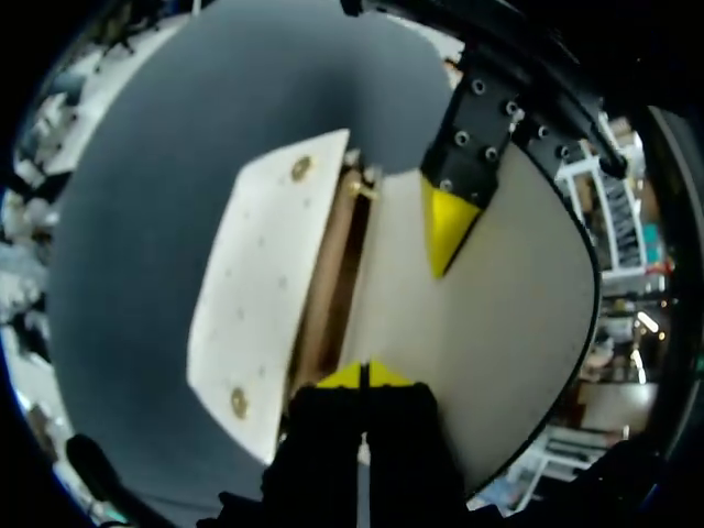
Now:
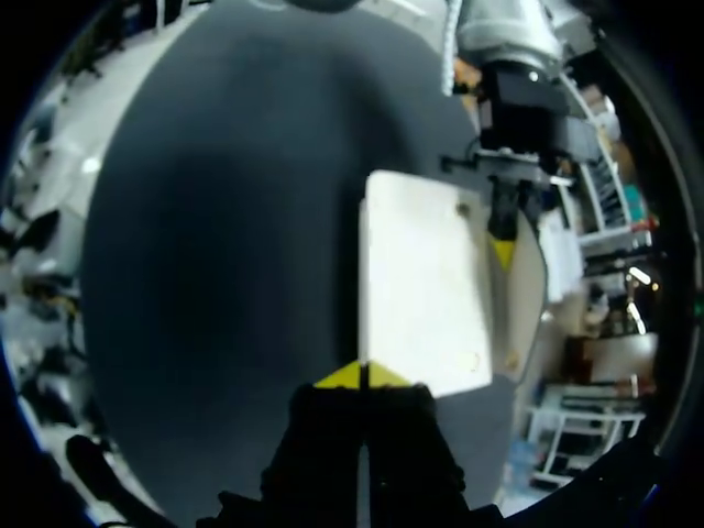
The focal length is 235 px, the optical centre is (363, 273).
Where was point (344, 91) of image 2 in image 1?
[294, 80]
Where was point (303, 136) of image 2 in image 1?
[229, 122]
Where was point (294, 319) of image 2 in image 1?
[171, 279]
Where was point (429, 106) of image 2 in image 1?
[401, 98]
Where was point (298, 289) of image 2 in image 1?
[180, 254]
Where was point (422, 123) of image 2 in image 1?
[382, 113]
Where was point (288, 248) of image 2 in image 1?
[182, 217]
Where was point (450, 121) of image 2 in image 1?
[427, 116]
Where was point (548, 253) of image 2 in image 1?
hidden
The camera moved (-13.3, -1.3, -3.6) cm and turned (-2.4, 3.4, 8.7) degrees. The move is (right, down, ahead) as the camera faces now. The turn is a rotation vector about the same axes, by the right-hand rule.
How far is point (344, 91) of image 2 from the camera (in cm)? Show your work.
In image 1: (294, 80)
Lens distortion: too large to triangulate
Depth: about 26.7 cm
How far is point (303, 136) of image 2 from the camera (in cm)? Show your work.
In image 1: (229, 122)
Lens distortion: too large to triangulate
Depth: about 22.5 cm
